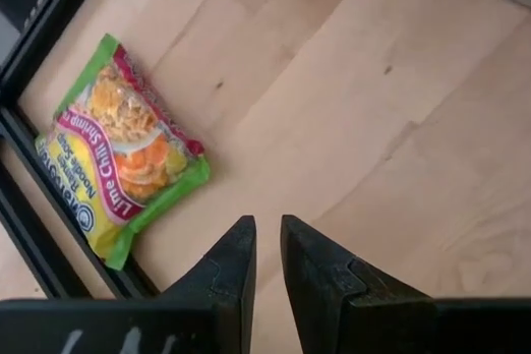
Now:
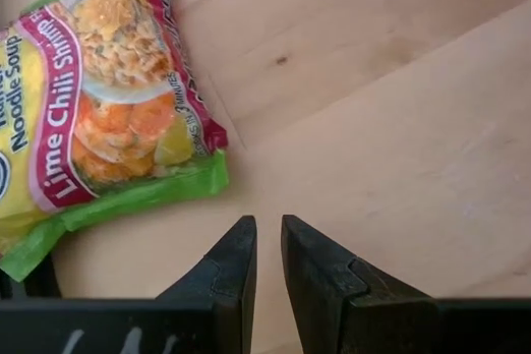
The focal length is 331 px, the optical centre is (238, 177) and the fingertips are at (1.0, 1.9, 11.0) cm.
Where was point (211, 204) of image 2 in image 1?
[213, 185]
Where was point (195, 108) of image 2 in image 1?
[178, 136]
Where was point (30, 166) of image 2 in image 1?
[102, 203]
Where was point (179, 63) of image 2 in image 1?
[160, 113]
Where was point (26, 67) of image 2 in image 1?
[76, 149]
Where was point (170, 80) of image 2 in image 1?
[158, 127]
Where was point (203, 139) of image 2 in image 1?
[190, 152]
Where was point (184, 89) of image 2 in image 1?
[168, 128]
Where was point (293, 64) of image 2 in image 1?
[227, 84]
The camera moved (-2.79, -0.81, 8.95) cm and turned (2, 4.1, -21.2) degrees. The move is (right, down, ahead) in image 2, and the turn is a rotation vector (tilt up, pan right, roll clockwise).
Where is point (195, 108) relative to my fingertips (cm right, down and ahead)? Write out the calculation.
Match in image 1: (178, 136)
Lens distortion: small
Without the rotation = (178, 136) rotated by (-2, -4.1, 21.2) degrees = (171, 124)
Parallax in x = 171 - 195 = -24 px
Pixels from centre = 171 - 238 = -67 px
Depth = (focal length * move right - pixels from centre * move ahead) / parallax = (331 * (-2.79) - (-67) * 8.95) / (-24) = (-923.49 - (-599.65)) / (-24) = -323.84 / (-24) = 13.5 cm
Right of the camera = (x - centre x) * depth / focal length = (195 - 238) * 13.5 / 331 = -1.8 cm
Down from the camera = (y - centre y) * depth / focal length = (108 - 177) * 13.5 / 331 = -2.8 cm
From the fingertips = (right, down, depth) - fingertips = (-1.8, -2.8, 13.5) - (1.0, 1.9, 11.0) = (-2.8, -4.7, 2.5) cm
Between the fingers? no
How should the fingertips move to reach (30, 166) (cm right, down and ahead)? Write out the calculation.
Match in image 1: (102, 203)
Lens distortion: small
Without the rotation = (102, 203) rotated by (-2, -4.1, 21.2) degrees = (71, 158)
Parallax in x = 71 - 30 = 41 px
Pixels from centre = 71 - 238 = -167 px
Depth = (focal length * move right - pixels from centre * move ahead) / parallax = (331 * (-2.79) - (-167) * 8.95) / 41 = (-923.49 - (-1494.65)) / 41 = 571.16 / 41 = 13.9 cm
Right of the camera = (x - centre x) * depth / focal length = (30 - 238) * 13.9 / 331 = -8.7 cm
Down from the camera = (y - centre y) * depth / focal length = (166 - 177) * 13.9 / 331 = -0.5 cm
From the fingertips = (right, down, depth) - fingertips = (-8.7, -0.5, 13.9) - (1.0, 1.9, 11.0) = (-9.7, -2.4, 2.9) cm
Between the fingers? no
